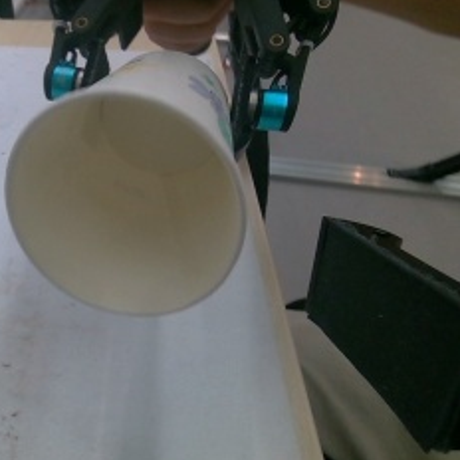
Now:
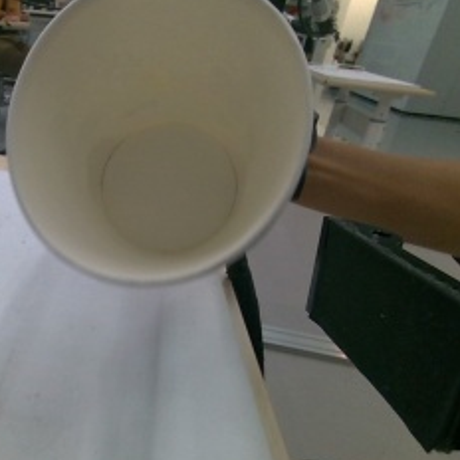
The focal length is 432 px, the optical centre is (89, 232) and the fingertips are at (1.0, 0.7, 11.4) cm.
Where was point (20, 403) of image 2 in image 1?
[59, 313]
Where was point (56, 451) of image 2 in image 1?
[95, 352]
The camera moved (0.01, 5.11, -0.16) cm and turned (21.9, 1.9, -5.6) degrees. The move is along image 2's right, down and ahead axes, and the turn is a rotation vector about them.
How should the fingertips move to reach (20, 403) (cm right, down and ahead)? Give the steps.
Same point in image 1: (59, 313)
Lens distortion: small
Without the rotation = (59, 313) rotated by (-21.9, -1.9, 5.6) degrees = (20, 503)
Parallax in y = 503 - 403 = 100 px
Pixels from centre = 503 - 232 = 271 px
Depth = (focal length × move down - pixels from centre × move ahead) / parallax = (432 × 5.11 - 271 × (-0.16)) / 100 = (2207.52 - (-43.36)) / 100 = 2250.88 / 100 = 22.5 cm
Right of the camera = (x - centre x) × depth / focal length = (20 - 89) × 22.5 / 432 = -3.6 cm
Down from the camera = (y - centre y) × depth / focal length = (403 - 232) × 22.5 / 432 = 8.9 cm
From the fingertips = (right, down, depth) - fingertips = (-3.6, 8.9, 22.5) - (1.0, 0.7, 11.4) = (-4.6, 8.2, 11.1) cm
Would the fingertips close on that exact spot? no
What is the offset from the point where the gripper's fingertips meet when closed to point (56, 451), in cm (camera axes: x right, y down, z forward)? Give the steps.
Same point in image 1: (95, 352)
Lens distortion: small
Without the rotation = (95, 352) rotated by (-21.9, -1.9, 5.6) degrees = (57, 562)
Parallax in y = 562 - 451 = 111 px
Pixels from centre = 562 - 232 = 330 px
Depth = (focal length × move down - pixels from centre × move ahead) / parallax = (432 × 5.11 - 330 × (-0.16)) / 111 = (2207.52 - (-52.8)) / 111 = 2260.32 / 111 = 20.4 cm
Right of the camera = (x - centre x) × depth / focal length = (56 - 89) × 20.4 / 432 = -1.6 cm
Down from the camera = (y - centre y) × depth / focal length = (451 - 232) × 20.4 / 432 = 10.3 cm
From the fingertips = (right, down, depth) - fingertips = (-1.6, 10.3, 20.4) - (1.0, 0.7, 11.4) = (-2.6, 9.6, 9.0) cm
Would the fingertips close on that exact spot? no
